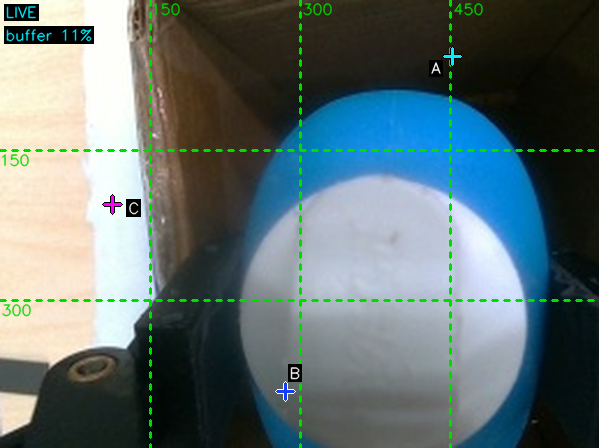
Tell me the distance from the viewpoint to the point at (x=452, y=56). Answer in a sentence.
Looking through the camera, the point at (x=452, y=56) is about 153 millimeters away.
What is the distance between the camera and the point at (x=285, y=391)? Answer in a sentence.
The estimated depth of the point at (x=285, y=391) from the camera is 67 millimeters.
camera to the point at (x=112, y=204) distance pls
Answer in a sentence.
The camera's distance to the point at (x=112, y=204) comes out to 286 millimeters.
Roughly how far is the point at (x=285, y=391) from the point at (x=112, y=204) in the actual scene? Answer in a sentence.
The point at (x=112, y=204) lies at a distance from the point at (x=285, y=391) of about 244 millimeters.
